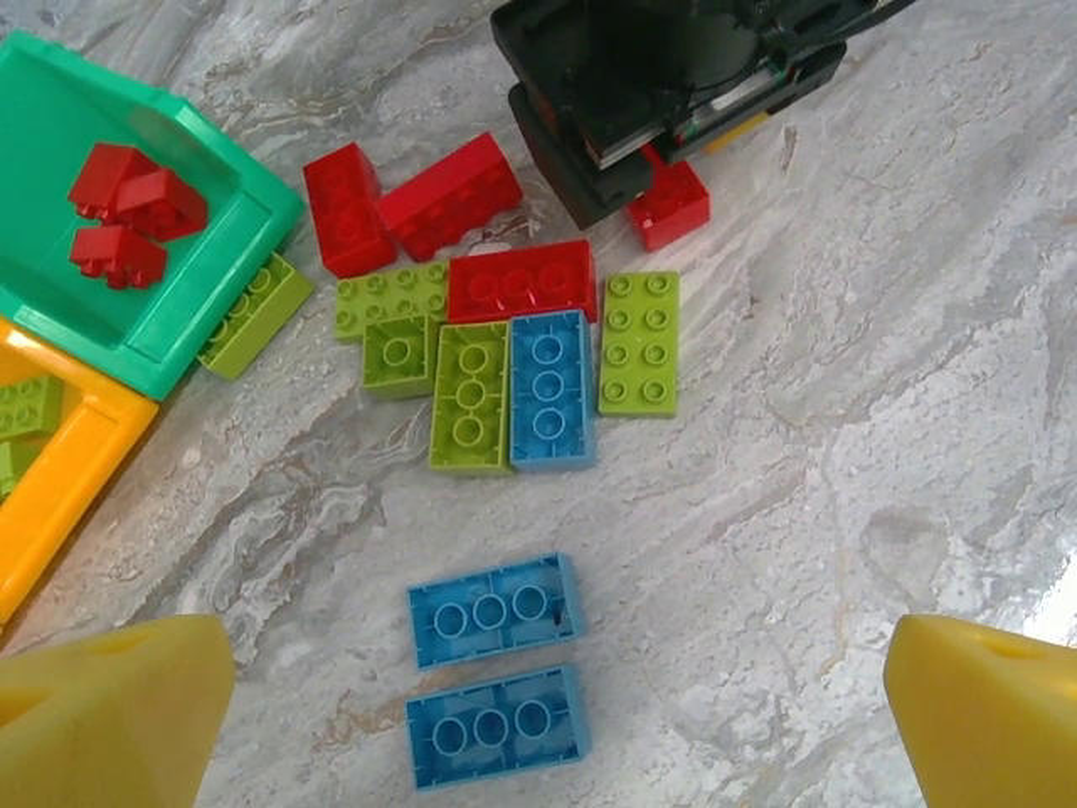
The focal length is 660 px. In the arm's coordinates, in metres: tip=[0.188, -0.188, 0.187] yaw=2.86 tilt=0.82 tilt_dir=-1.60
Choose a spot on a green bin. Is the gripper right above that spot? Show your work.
Green bin: at (68, 101)
Where the gripper would land: (674, 643)
Offset right in the picture ≈ -0.305 m
Offset up in the picture ≈ 0.277 m
Picture right, in the arm's axes = (cos(yaw), sin(yaw)) = (cos(2.86), sin(2.86)) = (-0.961, 0.278)
Picture up, in the arm's axes = (-sin(yaw), cos(yaw)) = (-0.278, -0.961)
Move = offset right * picture right + offset up * picture up = -0.305 * (-0.961, 0.278) + 0.277 * (-0.278, -0.961) = (0.216, -0.351) m
New position = tip + move = (0.188, -0.188) + (0.216, -0.351) = (0.404, -0.539) m
Distance to move = sqrt(0.216^2 + (-0.351)^2) = 0.412 m
Lined up (within 0.02 m)? 0.412 >= 0.02, so no
